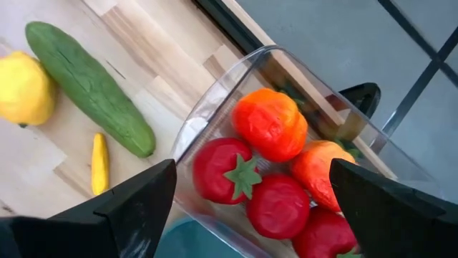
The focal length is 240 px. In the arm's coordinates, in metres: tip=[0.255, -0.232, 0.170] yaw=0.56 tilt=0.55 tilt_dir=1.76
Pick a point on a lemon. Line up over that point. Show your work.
Lemon: pixel (27, 87)
Where the gripper would land: (217, 168)
Error right in the picture ≈ -0.171 m
Error up in the picture ≈ 0.072 m
Picture right, in the arm's axes = (cos(yaw), sin(yaw)) = (cos(0.56), sin(0.56)) = (0.847, 0.531)
Picture up, in the arm's axes = (-sin(yaw), cos(yaw)) = (-0.531, 0.847)
Move = error right × picture right + error up × picture up = -0.171 × (0.847, 0.531) + 0.072 × (-0.531, 0.847) = (-0.183, -0.030) m
Goal = tip + move = (0.255, -0.232) + (-0.183, -0.030) = (0.072, -0.262) m
Length of the move = √((-0.183)² + (-0.030)²) = 0.185 m
Lined up before the move (within 0.02 m)? 0.185 ≥ 0.02, so no
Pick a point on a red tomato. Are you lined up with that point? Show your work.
Red tomato: pixel (277, 207)
Where the gripper would land: (217, 168)
Error right in the picture ≈ 0.061 m
Error up in the picture ≈ -0.038 m
Picture right, in the arm's axes = (cos(yaw), sin(yaw)) = (cos(0.56), sin(0.56)) = (0.847, 0.531)
Picture up, in the arm's axes = (-sin(yaw), cos(yaw)) = (-0.531, 0.847)
Move = error right × picture right + error up × picture up = 0.061 × (0.847, 0.531) + (-0.038) × (-0.531, 0.847) = (0.072, 0.000) m
Goal = tip + move = (0.255, -0.232) + (0.072, 0.000) = (0.327, -0.232) m
Length of the move = √(0.072² + 0.000²) = 0.072 m
Lined up (within 0.02 m)? 0.072 ≥ 0.02, so no
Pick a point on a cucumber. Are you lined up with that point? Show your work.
Cucumber: pixel (88, 84)
Where the gripper would land: (217, 168)
Error right in the picture ≈ -0.123 m
Error up in the picture ≈ 0.079 m
Picture right, in the arm's axes = (cos(yaw), sin(yaw)) = (cos(0.56), sin(0.56)) = (0.847, 0.531)
Picture up, in the arm's axes = (-sin(yaw), cos(yaw)) = (-0.531, 0.847)
Move = error right × picture right + error up × picture up = -0.123 × (0.847, 0.531) + 0.079 × (-0.531, 0.847) = (-0.146, 0.002) m
Goal = tip + move = (0.255, -0.232) + (-0.146, 0.002) = (0.109, -0.230) m
Length of the move = √((-0.146)² + 0.002²) = 0.146 m
Lined up (within 0.02 m)? 0.146 ≥ 0.02, so no
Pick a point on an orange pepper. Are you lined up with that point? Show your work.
Orange pepper: pixel (269, 122)
Where the gripper would land: (217, 168)
Error right in the picture ≈ 0.046 m
Error up in the picture ≈ 0.042 m
Picture right, in the arm's axes = (cos(yaw), sin(yaw)) = (cos(0.56), sin(0.56)) = (0.847, 0.531)
Picture up, in the arm's axes = (-sin(yaw), cos(yaw)) = (-0.531, 0.847)
Move = error right × picture right + error up × picture up = 0.046 × (0.847, 0.531) + 0.042 × (-0.531, 0.847) = (0.017, 0.060) m
Goal = tip + move = (0.255, -0.232) + (0.017, 0.060) = (0.272, -0.172) m
Length of the move = √(0.017² + 0.060²) = 0.062 m
Lined up (within 0.02 m)? 0.062 ≥ 0.02, so no
